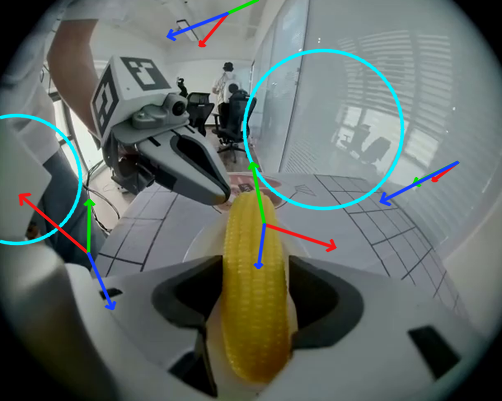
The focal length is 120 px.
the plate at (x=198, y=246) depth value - 124 mm.
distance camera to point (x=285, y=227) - 149 mm.
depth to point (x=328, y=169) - 513 mm.
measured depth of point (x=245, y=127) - 1770 mm.
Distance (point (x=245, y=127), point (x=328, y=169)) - 1660 mm.
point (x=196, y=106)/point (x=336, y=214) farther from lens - Point (x=196, y=106).
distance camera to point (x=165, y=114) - 99 mm.
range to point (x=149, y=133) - 90 mm.
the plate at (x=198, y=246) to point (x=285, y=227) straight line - 103 mm.
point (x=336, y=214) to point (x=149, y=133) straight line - 270 mm.
